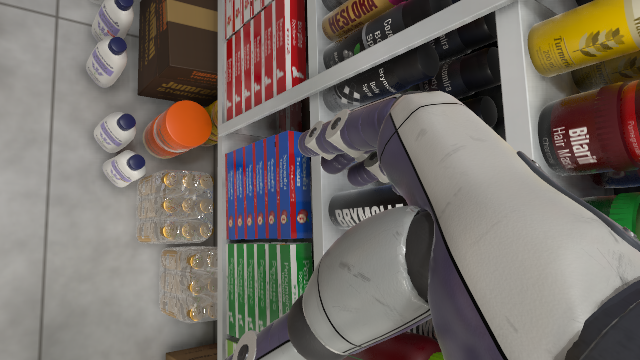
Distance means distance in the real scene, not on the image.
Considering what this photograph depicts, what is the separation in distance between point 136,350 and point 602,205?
1.046 metres

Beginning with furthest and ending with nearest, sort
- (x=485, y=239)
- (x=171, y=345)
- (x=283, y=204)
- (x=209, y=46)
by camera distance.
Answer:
1. (x=171, y=345)
2. (x=209, y=46)
3. (x=283, y=204)
4. (x=485, y=239)

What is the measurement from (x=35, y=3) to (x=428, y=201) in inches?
47.01

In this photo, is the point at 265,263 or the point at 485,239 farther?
the point at 265,263

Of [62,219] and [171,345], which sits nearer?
[62,219]

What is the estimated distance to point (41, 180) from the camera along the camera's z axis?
94.8 cm

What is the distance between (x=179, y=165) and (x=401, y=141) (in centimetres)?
110.1

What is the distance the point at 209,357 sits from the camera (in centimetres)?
101.2

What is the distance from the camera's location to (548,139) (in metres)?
0.347

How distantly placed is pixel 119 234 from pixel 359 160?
971 mm

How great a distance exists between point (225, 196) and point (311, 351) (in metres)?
0.733

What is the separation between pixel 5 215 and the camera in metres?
0.901

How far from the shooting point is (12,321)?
2.911ft

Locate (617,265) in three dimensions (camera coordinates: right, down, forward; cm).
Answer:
(5.1, 1.5, 7.2)

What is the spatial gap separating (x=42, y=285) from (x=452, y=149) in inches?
42.21

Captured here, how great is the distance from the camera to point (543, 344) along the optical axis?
6.7 centimetres

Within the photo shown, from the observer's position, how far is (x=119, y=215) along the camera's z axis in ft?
3.405

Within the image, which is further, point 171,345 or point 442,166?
point 171,345

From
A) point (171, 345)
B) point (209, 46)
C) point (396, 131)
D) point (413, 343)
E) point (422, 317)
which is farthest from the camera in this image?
point (171, 345)

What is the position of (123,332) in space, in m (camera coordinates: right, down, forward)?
(-0.475, 0.368, 1.013)

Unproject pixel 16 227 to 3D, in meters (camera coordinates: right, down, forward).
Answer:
(-0.658, 0.103, 0.910)

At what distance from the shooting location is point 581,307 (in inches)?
2.62

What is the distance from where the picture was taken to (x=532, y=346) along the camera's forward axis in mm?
67
